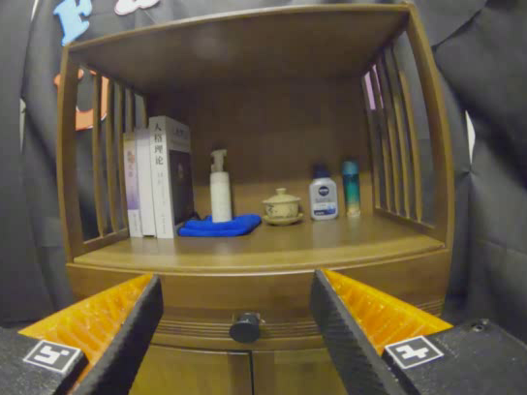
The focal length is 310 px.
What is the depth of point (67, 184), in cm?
41.0
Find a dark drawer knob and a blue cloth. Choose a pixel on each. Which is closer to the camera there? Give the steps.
Dark drawer knob: pixel (247, 327), depth ~ 30.1 cm
Blue cloth: pixel (200, 227), depth ~ 58.7 cm
Comparison: 30.1 < 58.7
Answer: dark drawer knob
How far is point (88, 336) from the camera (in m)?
0.078
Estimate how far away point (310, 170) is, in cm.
69.7
